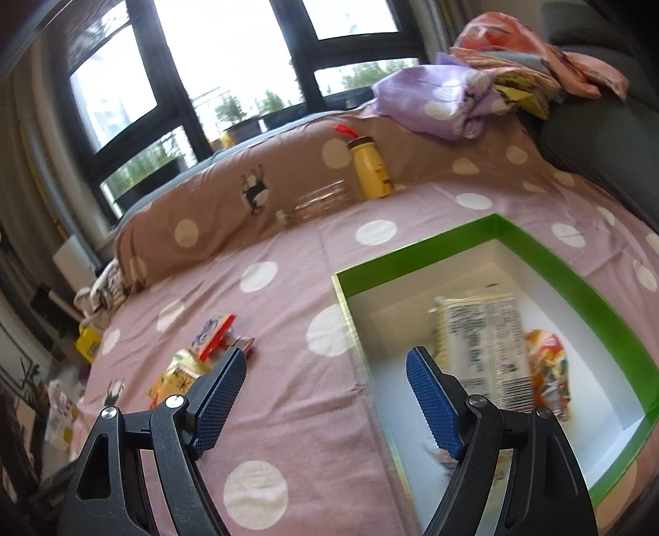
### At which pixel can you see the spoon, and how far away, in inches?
I can't tell, because I don't see any spoon.

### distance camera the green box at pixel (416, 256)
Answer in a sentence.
From where the picture was taken, the green box at pixel (416, 256) is about 9.6 inches away.

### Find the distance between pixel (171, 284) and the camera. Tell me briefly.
Along the camera's viewing axis, pixel (171, 284) is 19.5 inches out.

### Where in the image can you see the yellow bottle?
(371, 169)

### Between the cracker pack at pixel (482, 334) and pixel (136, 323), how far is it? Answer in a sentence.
The estimated distance from the cracker pack at pixel (482, 334) to pixel (136, 323) is 22.7 inches.

